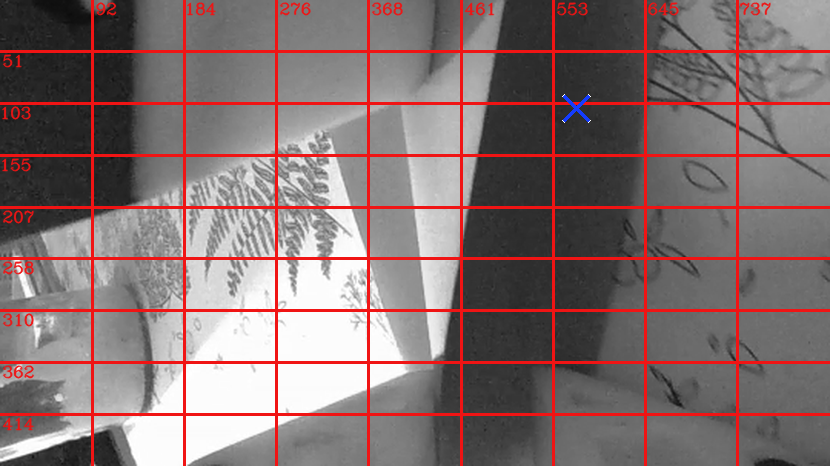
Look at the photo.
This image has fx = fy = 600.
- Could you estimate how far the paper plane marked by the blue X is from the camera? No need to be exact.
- 0.09 m.
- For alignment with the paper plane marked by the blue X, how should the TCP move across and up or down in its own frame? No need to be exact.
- 0.01 m right, 0.04 m up.
